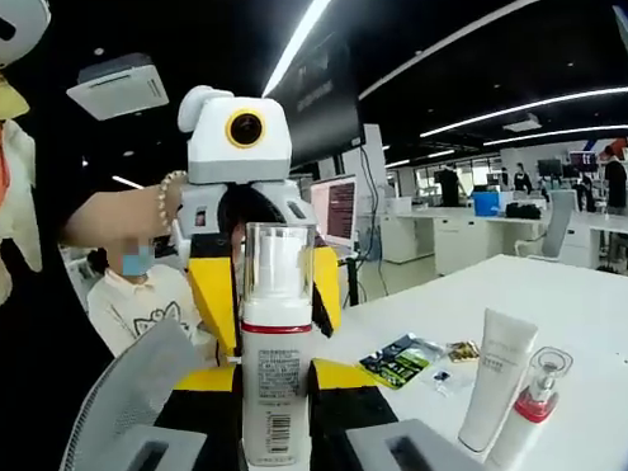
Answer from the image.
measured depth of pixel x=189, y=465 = 3.8 centimeters
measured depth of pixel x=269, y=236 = 9.9 centimeters
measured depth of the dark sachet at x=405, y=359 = 44.0 centimeters
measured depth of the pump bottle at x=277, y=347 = 9.6 centimeters
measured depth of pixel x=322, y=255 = 14.4 centimeters
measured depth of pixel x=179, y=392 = 7.1 centimeters
